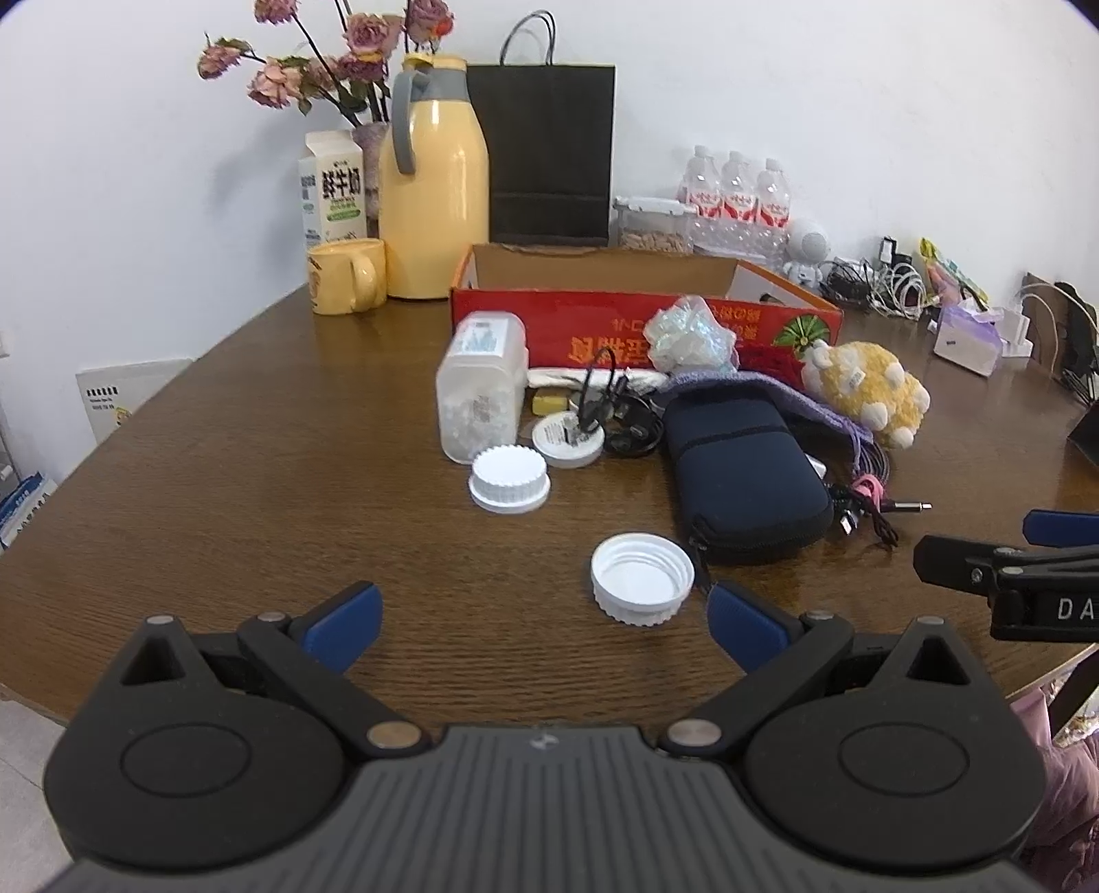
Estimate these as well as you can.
Viewing this photo the right way up, on which side of the yellow-white plush toy does the white cap at (509, 481) appear: right or left?
a) right b) left
-> b
Which horizontal direction in the camera image points from the yellow-white plush toy toward the white cap at (509, 481): left or right?
a) left b) right
-> a
